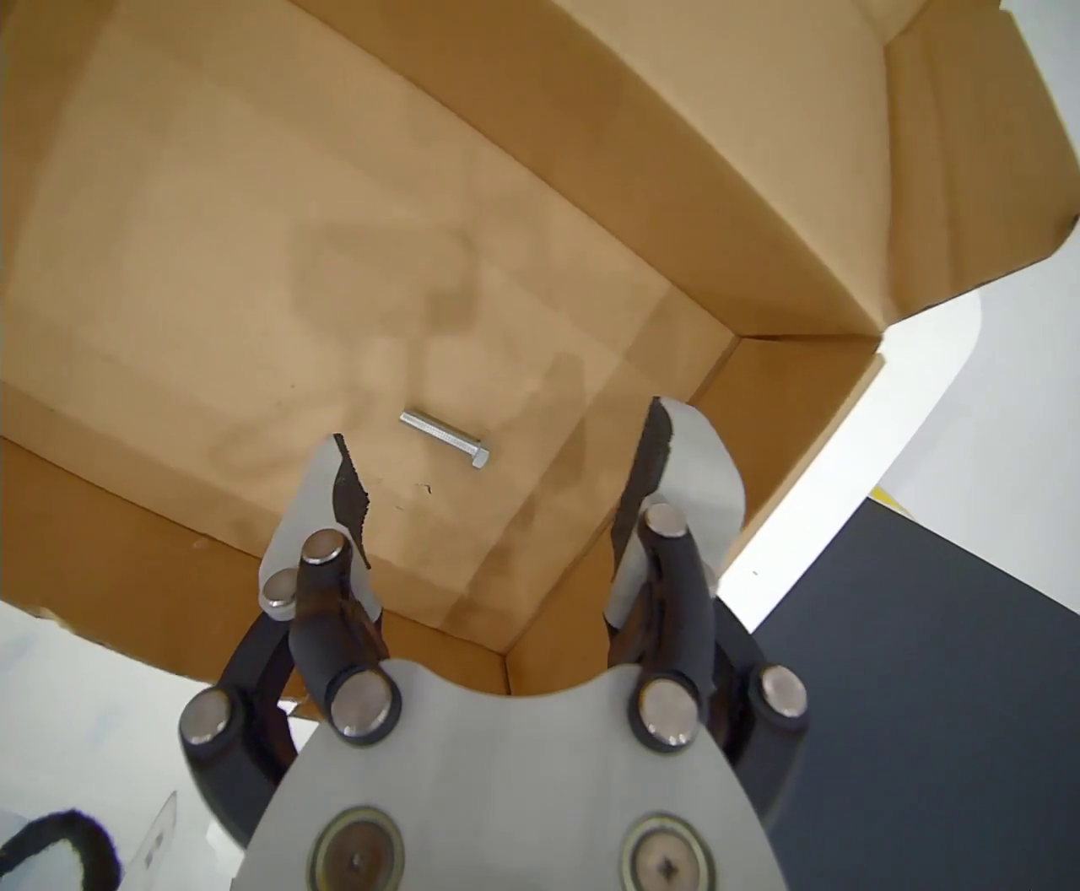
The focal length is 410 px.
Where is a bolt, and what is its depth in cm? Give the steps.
Position in the image: (445, 439)
Opposite edges: (406, 410), (488, 461)
Span in the image = sqrt((488 - 406)^2 + (461 - 410)^2) = 97 px
True span ≈ 4.0 cm
Depth = focal length * true span / span in the image = 410 * 4.0 / 97 = 16.9 cm
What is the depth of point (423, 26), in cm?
10.8
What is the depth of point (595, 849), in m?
0.04
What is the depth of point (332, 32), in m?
0.13
